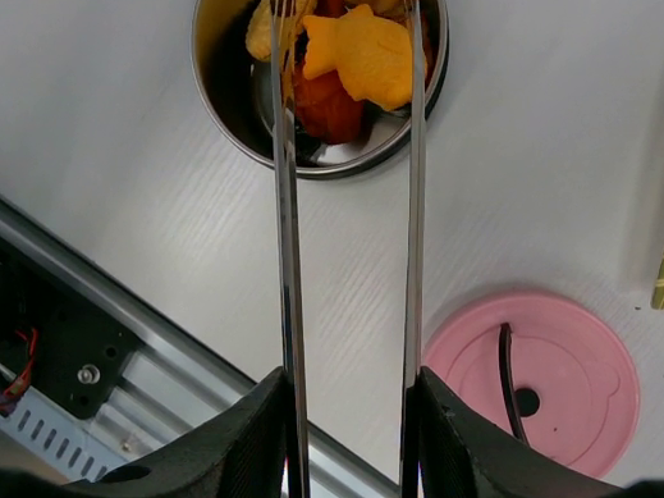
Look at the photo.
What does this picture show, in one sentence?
A robot gripper with two long metal fingers is held over a pale table, above a metal container of orange and yellow items and near a round pink object.
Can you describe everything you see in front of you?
My two long metal gripper fingers reach over a pale, wood-grained table towards a round metal container holding orange and yellow items, one of them shaped like a fish. A round pink object with a dark strip and a black round spot on it sits at the lower right. At the lower left, past the table's edge, there is a metal rail and some hardware with wires.
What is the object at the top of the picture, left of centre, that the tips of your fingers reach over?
A round metal bowl or container
How much approach distance remains between the fingertips and the point at x=229, y=103? Roughly is fine.
7 in
